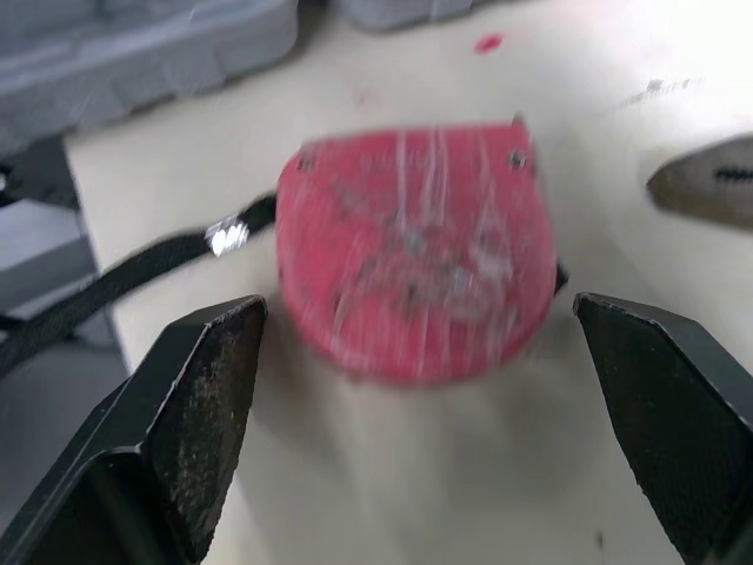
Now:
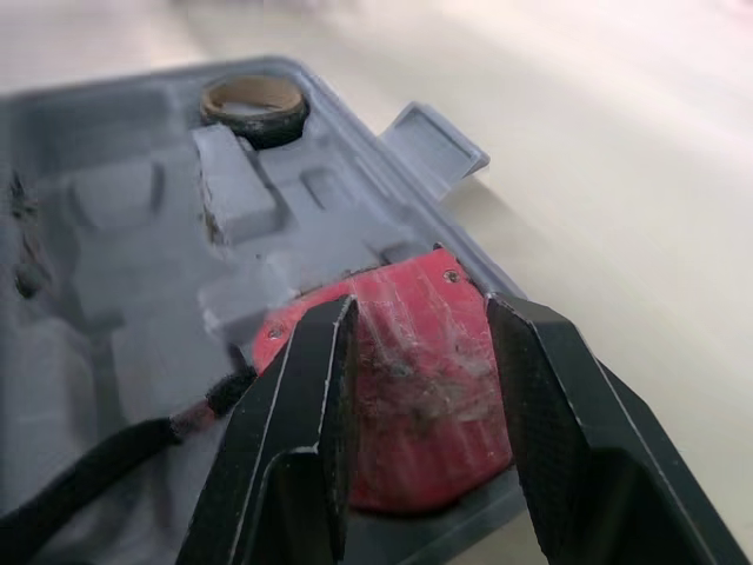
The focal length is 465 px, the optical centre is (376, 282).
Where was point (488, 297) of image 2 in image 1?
on the gripper
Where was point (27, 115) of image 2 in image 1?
out of view
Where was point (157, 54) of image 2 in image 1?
out of view
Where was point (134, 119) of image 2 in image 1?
out of view
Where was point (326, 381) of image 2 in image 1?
on the gripper
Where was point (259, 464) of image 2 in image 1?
on the gripper
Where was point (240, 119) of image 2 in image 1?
out of view
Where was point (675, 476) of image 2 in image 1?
on the gripper
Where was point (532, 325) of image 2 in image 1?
on the gripper
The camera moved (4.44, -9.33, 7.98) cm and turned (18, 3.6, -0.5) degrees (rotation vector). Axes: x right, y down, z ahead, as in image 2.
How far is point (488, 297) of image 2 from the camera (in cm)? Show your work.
Match in image 1: it moves with the camera, so can't triangulate
Depth ≈ 10.2 cm
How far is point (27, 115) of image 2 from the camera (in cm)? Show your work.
Match in image 1: out of view, so can't triangulate
Depth ≈ 16.3 cm
